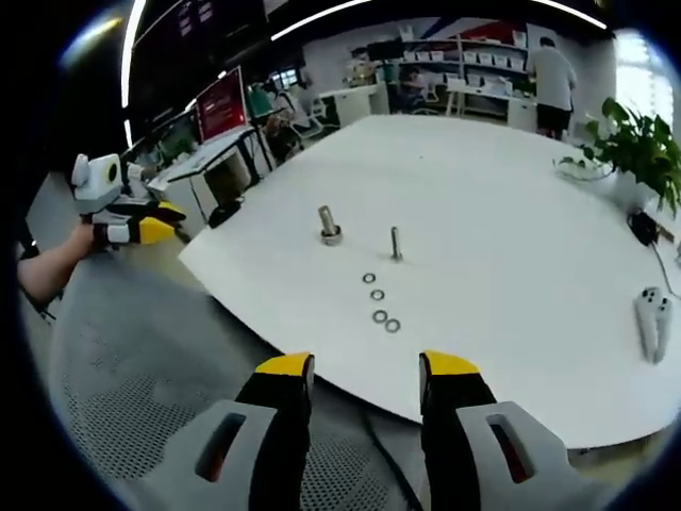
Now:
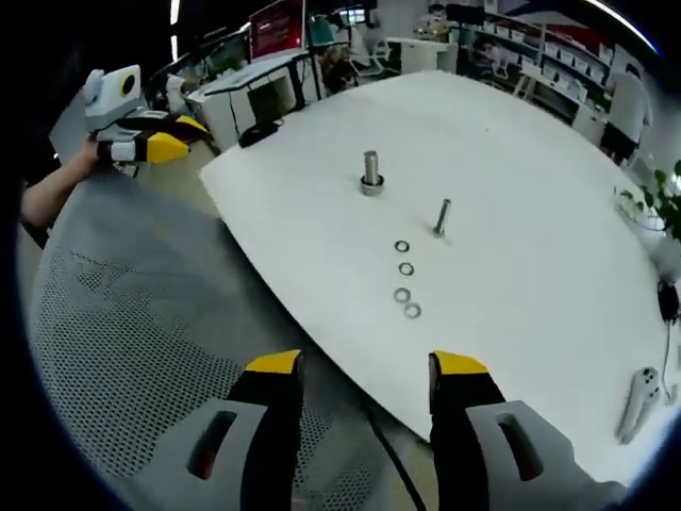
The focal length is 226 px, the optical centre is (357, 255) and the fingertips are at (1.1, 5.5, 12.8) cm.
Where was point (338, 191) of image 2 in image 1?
[303, 247]
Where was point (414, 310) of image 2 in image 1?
[394, 325]
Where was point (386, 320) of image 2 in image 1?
[371, 340]
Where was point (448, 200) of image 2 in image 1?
[395, 227]
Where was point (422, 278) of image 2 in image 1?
[394, 299]
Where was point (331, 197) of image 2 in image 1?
[299, 254]
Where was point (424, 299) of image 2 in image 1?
[399, 314]
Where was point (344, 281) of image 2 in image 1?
[327, 318]
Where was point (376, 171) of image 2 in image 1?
[332, 223]
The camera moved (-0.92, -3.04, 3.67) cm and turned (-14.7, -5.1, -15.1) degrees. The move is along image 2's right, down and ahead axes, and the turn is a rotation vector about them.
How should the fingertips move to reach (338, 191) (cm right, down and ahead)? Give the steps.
Match in image 1: (303, 247)
Lens distortion: too large to triangulate
Estimated depth: about 33.9 cm
Right of the camera: about -2.9 cm
Down from the camera: about -10.0 cm
Offset = (right, down, depth) - fingertips = (-2.9, -10.0, 33.9) - (1.1, 5.5, 12.8) = (-4.0, -15.5, 21.1) cm
Between the fingers? no
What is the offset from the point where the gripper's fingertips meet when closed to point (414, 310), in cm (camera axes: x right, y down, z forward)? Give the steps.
Match in image 1: (394, 325)
Lens distortion: small
Without the rotation = (394, 325) rotated by (14.7, 5.1, 15.1) degrees = (401, 276)
Shift in y = 276 - 310 = -34 px
Pixels from centre = 276 - 255 = 21 px
Depth = (focal length * move down - pixels from centre * move ahead) / shift = (226 * (-3.04) - 21 * 3.67) / (-34) = (-687.04 - 77.07) / (-34) = -764.11 / (-34) = 22.5 cm
Right of the camera: about 6.0 cm
Down from the camera: about 5.7 cm
Offset = (right, down, depth) - fingertips = (6.0, 5.7, 22.5) - (1.1, 5.5, 12.8) = (4.9, 0.2, 9.7) cm
Between the fingers? no
